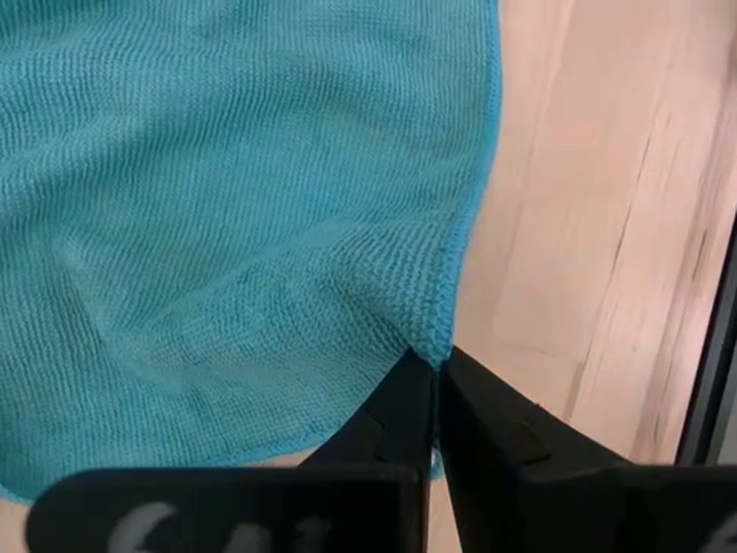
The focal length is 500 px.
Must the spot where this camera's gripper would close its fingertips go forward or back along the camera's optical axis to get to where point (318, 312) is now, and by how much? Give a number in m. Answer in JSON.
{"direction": "forward", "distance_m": 0.042}

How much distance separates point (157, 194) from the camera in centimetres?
16.2

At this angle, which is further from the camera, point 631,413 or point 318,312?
point 631,413

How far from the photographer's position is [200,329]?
0.16 metres

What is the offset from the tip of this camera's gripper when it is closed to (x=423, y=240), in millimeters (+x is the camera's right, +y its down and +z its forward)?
(1, -30, 24)

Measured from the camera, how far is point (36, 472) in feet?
0.51

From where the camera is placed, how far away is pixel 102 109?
0.506 ft

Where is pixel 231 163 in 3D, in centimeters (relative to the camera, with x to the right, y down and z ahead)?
(-4.6, -3.8, 16.7)

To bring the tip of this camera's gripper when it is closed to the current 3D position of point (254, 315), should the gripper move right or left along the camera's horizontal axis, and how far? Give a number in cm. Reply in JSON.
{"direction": "left", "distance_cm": 4.9}

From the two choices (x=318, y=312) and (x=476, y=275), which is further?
(x=476, y=275)

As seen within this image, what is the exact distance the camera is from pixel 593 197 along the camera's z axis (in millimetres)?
197

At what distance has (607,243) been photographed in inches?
7.83

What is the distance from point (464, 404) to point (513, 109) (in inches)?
5.75

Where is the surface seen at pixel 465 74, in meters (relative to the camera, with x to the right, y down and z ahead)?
(0.036, -0.074, 0.181)

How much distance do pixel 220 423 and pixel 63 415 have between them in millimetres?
48

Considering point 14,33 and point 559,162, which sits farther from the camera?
point 559,162

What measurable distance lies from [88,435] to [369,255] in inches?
4.23

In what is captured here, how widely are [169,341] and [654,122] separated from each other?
205mm

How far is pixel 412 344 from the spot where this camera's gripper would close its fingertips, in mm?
6

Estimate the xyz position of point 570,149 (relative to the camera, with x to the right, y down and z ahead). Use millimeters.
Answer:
(80, -50, 194)

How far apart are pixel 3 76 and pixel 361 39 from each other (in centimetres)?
11.0

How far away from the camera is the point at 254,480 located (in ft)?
0.12

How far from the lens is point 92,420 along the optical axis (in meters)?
0.16

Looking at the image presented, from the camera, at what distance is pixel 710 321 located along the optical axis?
213 mm

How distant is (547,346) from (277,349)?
0.350ft
